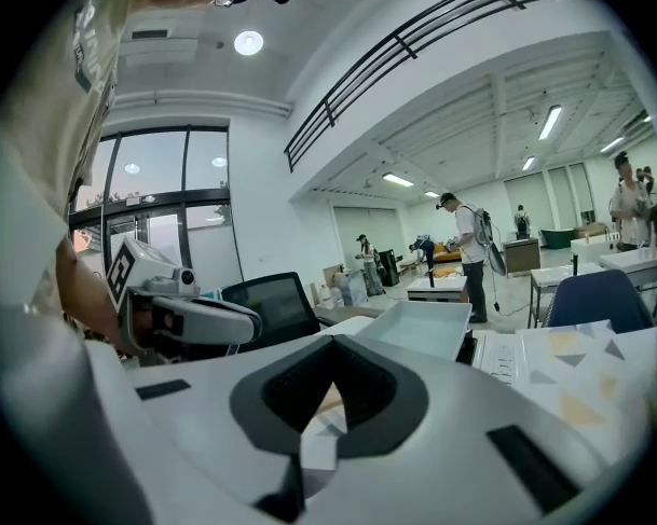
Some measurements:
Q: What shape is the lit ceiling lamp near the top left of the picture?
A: The lamp looks round.
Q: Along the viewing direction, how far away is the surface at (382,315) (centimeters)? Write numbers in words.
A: thirty-one centimetres
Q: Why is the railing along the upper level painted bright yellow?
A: The railing is not yellow; it is black.
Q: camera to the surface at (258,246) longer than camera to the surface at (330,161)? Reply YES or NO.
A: YES
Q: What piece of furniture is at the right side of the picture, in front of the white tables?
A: A dark blue chair
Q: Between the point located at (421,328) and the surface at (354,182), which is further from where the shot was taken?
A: the surface at (354,182)
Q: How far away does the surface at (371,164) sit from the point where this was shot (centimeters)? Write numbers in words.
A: two hundred eighty-two centimetres
